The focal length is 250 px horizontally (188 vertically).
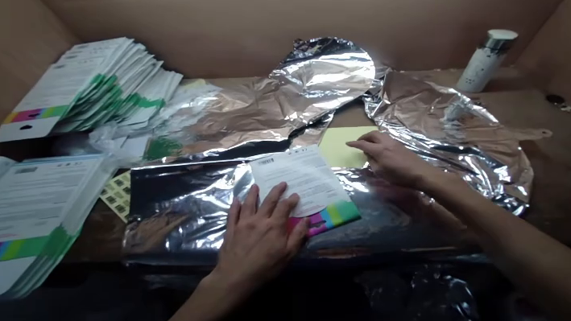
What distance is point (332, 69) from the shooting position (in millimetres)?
617

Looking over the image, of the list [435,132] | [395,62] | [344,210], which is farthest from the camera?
[395,62]

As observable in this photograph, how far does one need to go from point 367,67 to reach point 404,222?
1.507 feet

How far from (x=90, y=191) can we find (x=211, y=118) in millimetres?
272

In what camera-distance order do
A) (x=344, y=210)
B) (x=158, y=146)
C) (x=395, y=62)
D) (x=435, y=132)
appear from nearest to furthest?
(x=344, y=210)
(x=435, y=132)
(x=158, y=146)
(x=395, y=62)

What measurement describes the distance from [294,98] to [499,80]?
1.816 feet

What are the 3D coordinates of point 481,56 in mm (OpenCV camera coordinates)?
(436, -301, 460)

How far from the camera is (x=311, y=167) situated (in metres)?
0.475

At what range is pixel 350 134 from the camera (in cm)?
52.2

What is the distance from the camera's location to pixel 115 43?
0.569m

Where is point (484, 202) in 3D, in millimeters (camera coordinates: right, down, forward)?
(247, 71, 302)

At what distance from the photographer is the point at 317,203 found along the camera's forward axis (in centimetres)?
43.4

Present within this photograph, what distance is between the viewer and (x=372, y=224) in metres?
0.404

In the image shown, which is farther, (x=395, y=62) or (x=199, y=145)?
(x=395, y=62)

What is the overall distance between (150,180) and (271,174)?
0.207 m

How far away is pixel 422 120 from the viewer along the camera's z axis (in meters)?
0.520

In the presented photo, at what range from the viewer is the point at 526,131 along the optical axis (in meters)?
0.458

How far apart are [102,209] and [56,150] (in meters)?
0.227

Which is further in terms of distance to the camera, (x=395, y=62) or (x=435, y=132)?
(x=395, y=62)

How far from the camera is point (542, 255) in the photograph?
9.90 inches

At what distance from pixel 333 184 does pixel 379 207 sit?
8.8 centimetres

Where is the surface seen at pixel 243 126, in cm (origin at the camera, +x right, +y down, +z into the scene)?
(-9.0, -10.2, 57.0)

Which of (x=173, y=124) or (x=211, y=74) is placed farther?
(x=211, y=74)
